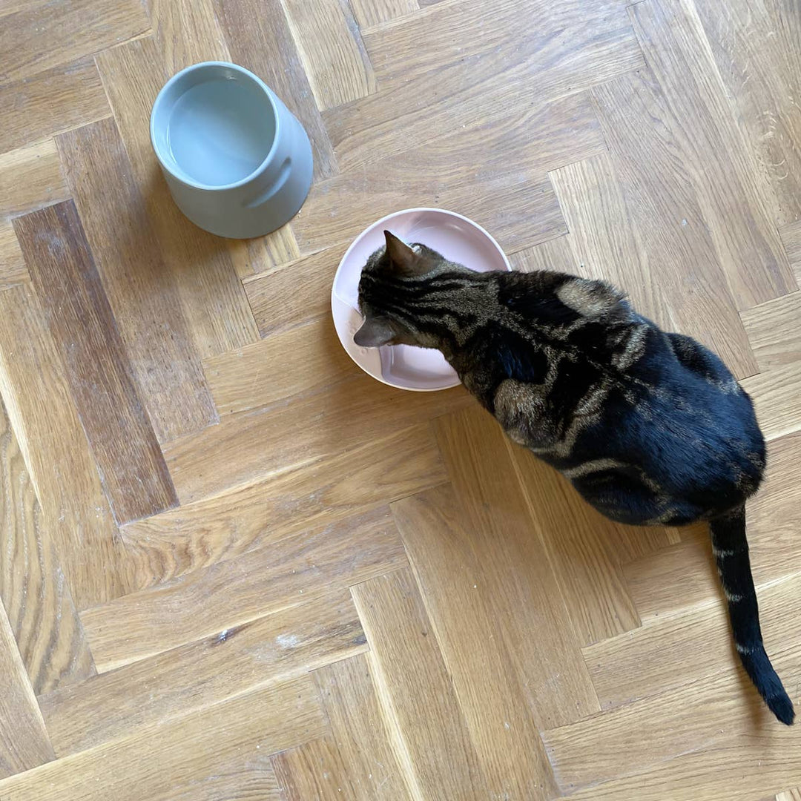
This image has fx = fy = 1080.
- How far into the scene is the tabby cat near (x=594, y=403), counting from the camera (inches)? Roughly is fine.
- 39 inches
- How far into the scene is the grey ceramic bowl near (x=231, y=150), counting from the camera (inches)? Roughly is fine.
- 45 inches
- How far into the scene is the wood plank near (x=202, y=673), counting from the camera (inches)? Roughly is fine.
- 45 inches
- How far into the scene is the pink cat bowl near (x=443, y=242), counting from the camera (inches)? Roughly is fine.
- 45 inches
